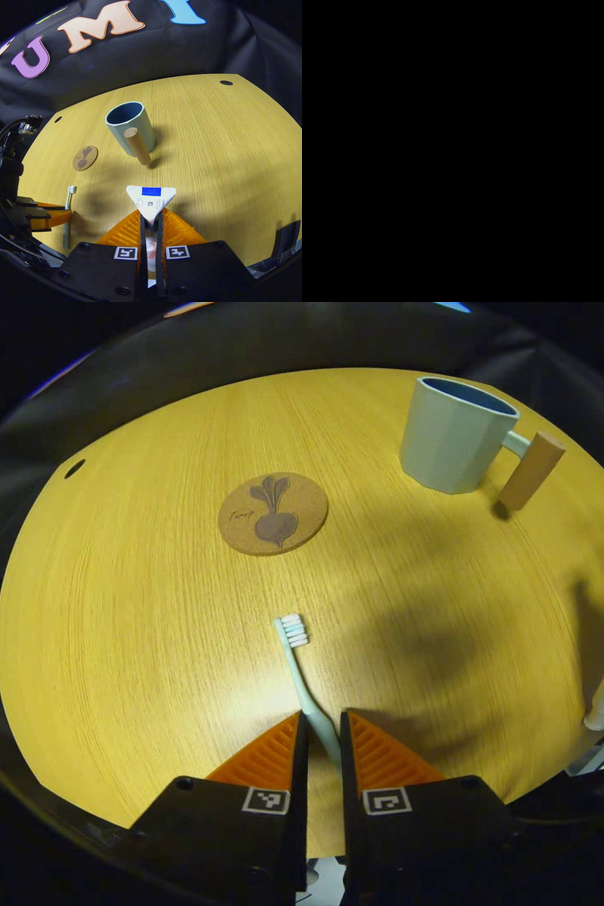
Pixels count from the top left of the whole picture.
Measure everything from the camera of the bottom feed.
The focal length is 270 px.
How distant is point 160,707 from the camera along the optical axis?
150mm

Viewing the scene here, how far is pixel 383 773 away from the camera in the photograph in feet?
0.25

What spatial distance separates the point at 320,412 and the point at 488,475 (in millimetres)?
168

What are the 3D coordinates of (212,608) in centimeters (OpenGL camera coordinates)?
(-5.5, -0.3, -15.9)

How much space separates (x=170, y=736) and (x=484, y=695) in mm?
202

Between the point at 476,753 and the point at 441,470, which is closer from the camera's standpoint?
the point at 476,753

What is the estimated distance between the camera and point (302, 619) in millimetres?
151

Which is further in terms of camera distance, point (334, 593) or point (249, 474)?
point (249, 474)

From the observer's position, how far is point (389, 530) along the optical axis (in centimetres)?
15.4

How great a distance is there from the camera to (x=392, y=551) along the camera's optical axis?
151mm

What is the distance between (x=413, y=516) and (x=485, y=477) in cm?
9.1

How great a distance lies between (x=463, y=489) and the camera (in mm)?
152

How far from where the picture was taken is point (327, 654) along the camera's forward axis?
0.473ft

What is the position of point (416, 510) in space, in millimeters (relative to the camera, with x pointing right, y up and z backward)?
(74, 70, -154)

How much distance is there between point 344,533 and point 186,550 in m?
0.11

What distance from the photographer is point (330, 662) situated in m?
0.14

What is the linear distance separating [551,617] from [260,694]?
19.9 centimetres

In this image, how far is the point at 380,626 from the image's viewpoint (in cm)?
14.3

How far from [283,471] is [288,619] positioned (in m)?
0.13

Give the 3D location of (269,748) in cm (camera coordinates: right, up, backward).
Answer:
(-1.5, -6.9, -9.8)

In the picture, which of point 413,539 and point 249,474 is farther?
point 249,474
